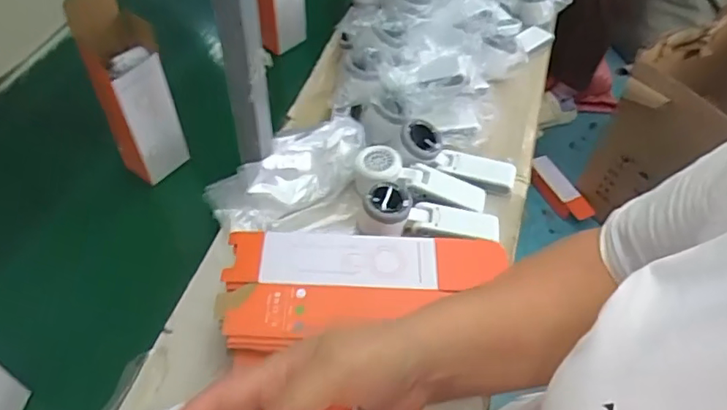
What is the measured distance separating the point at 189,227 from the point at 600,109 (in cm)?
160.9

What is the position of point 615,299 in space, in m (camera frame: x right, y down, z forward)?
(0.115, 0.043, 0.257)

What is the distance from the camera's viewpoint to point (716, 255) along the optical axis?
0.235 meters

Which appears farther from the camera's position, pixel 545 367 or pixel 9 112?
pixel 9 112

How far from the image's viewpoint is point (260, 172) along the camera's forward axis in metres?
0.663

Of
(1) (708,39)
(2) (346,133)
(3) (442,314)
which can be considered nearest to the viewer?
(3) (442,314)

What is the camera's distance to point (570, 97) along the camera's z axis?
6.224 feet

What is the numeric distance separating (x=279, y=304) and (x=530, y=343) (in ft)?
0.890

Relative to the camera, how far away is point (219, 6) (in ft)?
1.620

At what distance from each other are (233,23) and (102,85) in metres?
0.207

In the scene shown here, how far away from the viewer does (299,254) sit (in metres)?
0.567

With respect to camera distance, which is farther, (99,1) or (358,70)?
(358,70)

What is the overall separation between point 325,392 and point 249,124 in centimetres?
40.2

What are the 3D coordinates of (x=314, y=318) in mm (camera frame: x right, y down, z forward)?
(-45, 106, 529)

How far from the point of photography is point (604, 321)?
249mm

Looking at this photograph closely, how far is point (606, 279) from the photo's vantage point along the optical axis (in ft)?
1.126

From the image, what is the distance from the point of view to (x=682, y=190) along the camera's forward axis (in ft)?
1.024

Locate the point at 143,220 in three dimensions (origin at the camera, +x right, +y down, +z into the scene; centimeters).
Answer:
(-34.8, 2.4, 89.4)

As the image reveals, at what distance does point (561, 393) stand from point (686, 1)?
7.450ft

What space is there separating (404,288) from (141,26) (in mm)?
407

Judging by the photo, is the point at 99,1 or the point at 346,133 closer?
the point at 99,1

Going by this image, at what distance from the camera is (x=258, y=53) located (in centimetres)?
53.8

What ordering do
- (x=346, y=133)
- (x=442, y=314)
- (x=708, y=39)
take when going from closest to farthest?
(x=442, y=314)
(x=346, y=133)
(x=708, y=39)
